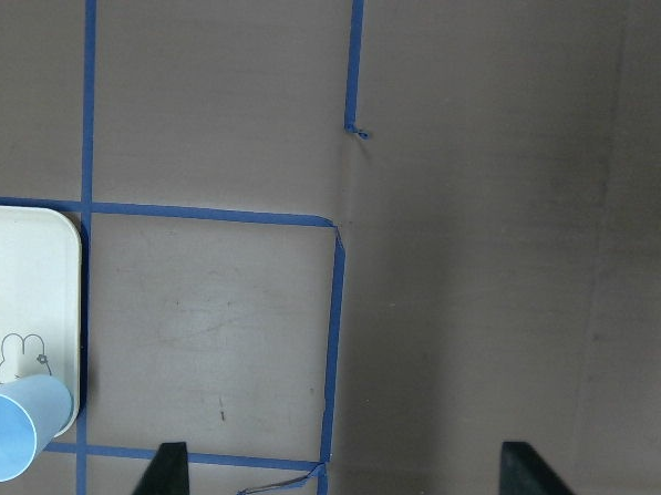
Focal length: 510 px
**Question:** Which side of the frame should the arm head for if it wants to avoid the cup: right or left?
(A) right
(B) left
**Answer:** A

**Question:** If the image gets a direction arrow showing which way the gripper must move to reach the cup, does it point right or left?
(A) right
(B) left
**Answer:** B

